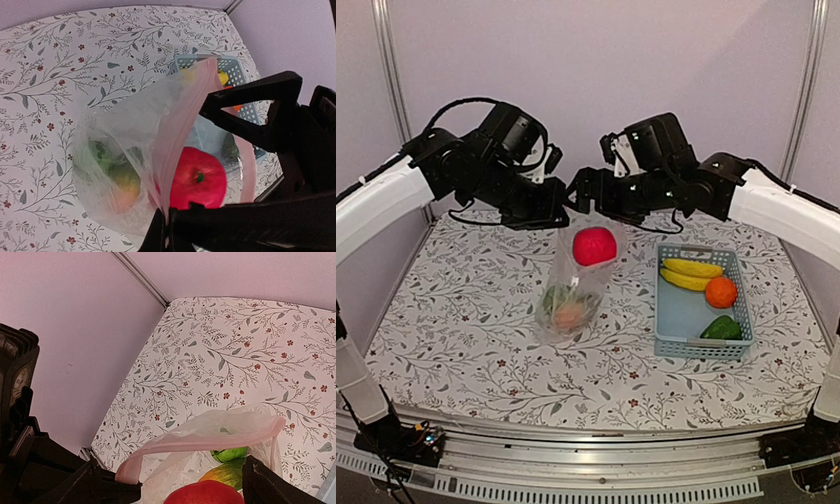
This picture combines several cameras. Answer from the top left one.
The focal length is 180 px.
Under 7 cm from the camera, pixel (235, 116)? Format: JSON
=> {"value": false}
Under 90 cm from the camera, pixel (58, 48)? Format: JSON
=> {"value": true}
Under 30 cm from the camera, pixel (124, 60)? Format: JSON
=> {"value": false}
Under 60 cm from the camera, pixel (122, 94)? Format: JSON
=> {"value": true}
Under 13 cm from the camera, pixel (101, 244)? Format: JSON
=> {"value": false}
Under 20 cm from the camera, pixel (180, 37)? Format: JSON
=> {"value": false}
